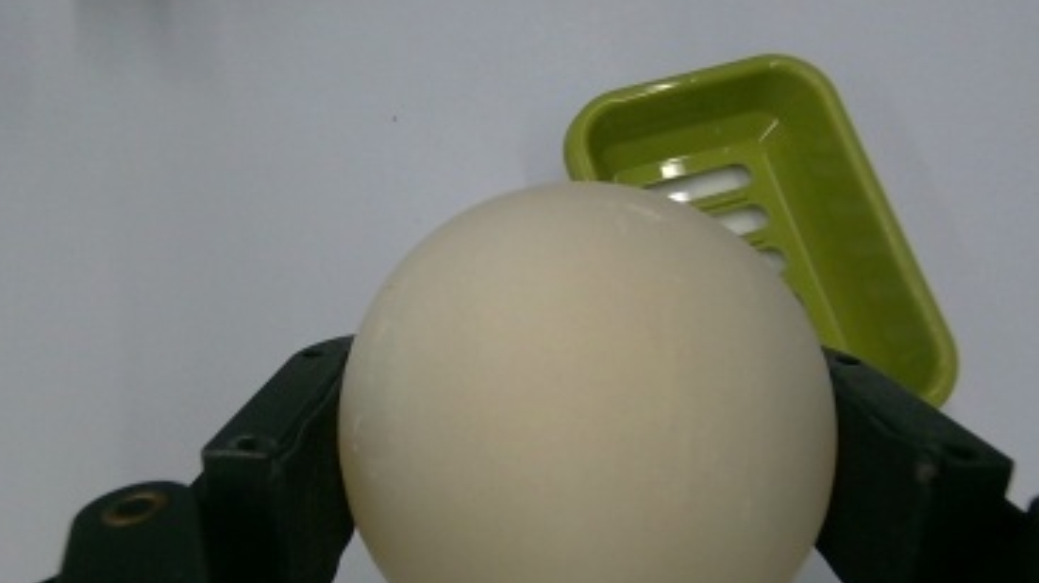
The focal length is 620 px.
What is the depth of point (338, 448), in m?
0.081
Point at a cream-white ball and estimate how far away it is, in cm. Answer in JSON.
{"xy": [587, 423], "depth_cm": 7.1}
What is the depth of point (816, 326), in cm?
20.9
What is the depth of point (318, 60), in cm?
25.9
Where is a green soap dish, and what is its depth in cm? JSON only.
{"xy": [728, 137], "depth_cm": 22.4}
